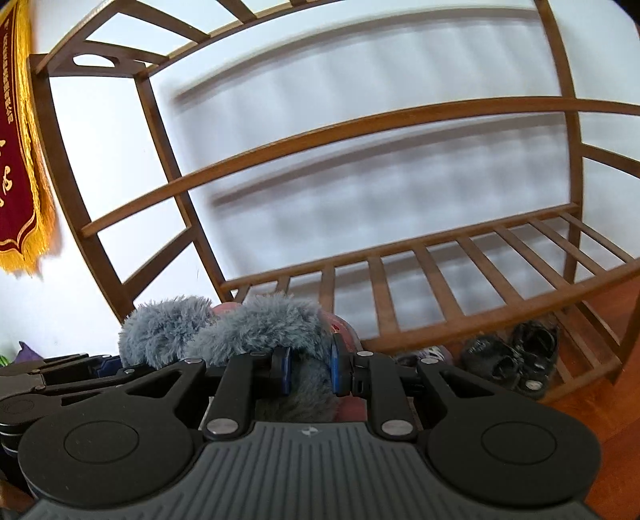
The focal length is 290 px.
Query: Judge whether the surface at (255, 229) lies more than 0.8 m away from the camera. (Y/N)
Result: N
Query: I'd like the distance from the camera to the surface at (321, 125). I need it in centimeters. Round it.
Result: 42 cm
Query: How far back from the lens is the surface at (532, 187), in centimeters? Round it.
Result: 41 cm
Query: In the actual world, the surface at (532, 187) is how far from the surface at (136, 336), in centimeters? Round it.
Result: 59 cm
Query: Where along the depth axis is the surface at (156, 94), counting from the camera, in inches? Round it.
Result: 16 in
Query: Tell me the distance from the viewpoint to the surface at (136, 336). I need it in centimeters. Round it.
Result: 16 cm
